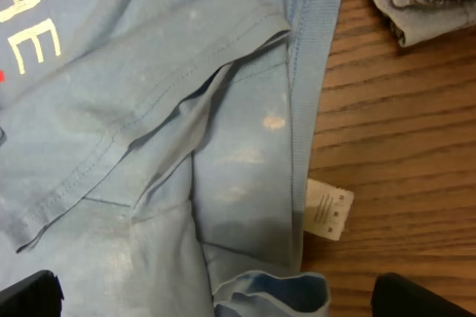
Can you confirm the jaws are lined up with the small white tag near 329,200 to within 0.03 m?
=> no
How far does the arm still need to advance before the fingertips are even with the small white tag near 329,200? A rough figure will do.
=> about 8 cm
